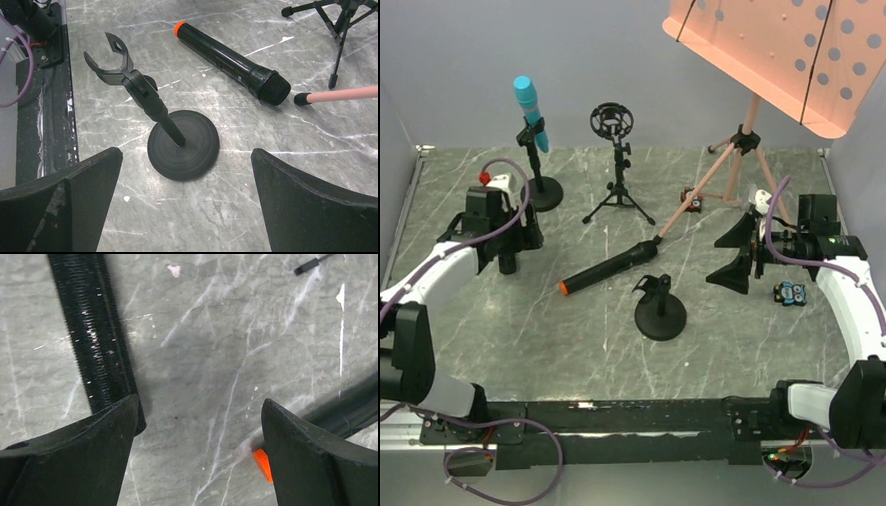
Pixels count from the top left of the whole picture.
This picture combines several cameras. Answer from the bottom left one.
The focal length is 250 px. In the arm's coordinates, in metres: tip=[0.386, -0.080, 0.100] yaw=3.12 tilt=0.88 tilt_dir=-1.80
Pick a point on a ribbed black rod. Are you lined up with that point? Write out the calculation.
Ribbed black rod: pixel (90, 319)
Spot straight below the gripper: (180, 387)
Offset right in the picture ≈ -0.071 m
Offset up in the picture ≈ 0.053 m
Picture right, in the arm's axes = (cos(yaw), sin(yaw)) = (cos(3.12), sin(3.12)) = (-1.000, 0.022)
Picture up, in the arm's axes = (-sin(yaw), cos(yaw)) = (-0.022, -1.000)
Move = offset right × picture right + offset up × picture up = -0.071 × (-1.000, 0.022) + 0.053 × (-0.022, -1.000) = (0.070, -0.055) m
New position = tip + move = (0.386, -0.080) + (0.070, -0.055) = (0.456, -0.135) m
Length of the move = √(0.070² + (-0.055)²) = 0.089 m
Lined up (within 0.02 m)? 0.089 ≥ 0.02, so no
